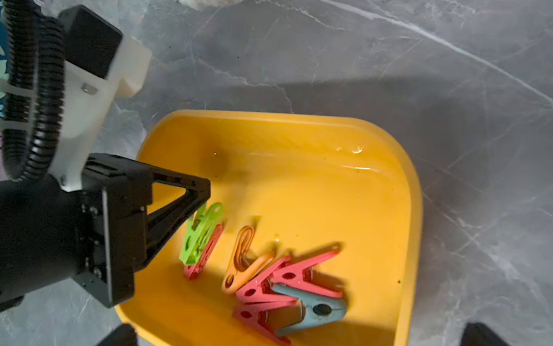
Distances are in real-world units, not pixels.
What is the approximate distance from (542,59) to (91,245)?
0.288 m

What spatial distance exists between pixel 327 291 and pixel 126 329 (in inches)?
6.09

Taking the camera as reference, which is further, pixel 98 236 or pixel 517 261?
pixel 517 261

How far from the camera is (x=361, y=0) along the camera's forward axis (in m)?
0.284

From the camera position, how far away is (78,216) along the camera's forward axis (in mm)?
168

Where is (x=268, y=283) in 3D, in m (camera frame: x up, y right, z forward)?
(-0.082, -0.006, 0.271)

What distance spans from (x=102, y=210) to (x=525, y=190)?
24.2cm

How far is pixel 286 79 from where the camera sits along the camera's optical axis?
308 mm

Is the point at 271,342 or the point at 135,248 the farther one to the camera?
the point at 271,342

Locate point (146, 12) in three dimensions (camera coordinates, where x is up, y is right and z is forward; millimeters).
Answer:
(211, -182, 459)

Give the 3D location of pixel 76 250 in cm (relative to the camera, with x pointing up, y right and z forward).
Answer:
(-3.5, -9.8, 16.7)

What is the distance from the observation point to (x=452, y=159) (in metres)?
0.225

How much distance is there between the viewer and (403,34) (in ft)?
0.849

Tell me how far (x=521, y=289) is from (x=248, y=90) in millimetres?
262

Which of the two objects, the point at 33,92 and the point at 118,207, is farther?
the point at 118,207

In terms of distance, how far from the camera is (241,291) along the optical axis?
0.278 metres

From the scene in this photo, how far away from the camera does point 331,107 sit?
280 millimetres

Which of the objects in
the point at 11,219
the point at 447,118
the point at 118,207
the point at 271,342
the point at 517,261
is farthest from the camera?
the point at 271,342

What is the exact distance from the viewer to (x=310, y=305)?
0.243 m

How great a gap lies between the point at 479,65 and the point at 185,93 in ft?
0.958

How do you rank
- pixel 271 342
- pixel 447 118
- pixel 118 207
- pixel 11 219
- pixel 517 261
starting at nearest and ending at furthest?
pixel 11 219, pixel 118 207, pixel 517 261, pixel 447 118, pixel 271 342

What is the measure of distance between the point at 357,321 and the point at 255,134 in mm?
149

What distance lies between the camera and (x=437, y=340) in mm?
211
